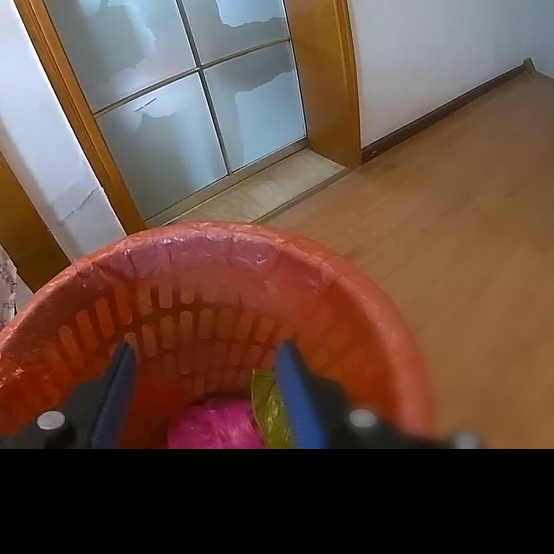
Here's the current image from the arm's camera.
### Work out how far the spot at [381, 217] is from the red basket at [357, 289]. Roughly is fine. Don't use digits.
One hundred twenty-five centimetres.

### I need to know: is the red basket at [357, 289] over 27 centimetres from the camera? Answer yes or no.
No.

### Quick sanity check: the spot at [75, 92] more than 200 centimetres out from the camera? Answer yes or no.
No.

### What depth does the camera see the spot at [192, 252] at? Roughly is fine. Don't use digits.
Twenty-six centimetres.

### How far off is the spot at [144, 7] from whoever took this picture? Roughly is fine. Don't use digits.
One hundred four centimetres.

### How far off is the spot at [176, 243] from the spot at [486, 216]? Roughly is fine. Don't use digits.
One hundred forty-five centimetres.

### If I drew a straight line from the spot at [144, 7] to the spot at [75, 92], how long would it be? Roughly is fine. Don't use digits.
Fifty-one centimetres.

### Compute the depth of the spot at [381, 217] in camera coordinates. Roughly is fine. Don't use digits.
One hundred forty centimetres.

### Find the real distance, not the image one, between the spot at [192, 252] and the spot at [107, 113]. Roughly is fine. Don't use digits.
One hundred twelve centimetres.

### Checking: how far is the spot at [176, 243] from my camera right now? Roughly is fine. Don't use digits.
Twenty-six centimetres.

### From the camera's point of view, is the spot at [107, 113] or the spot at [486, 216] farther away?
The spot at [486, 216].

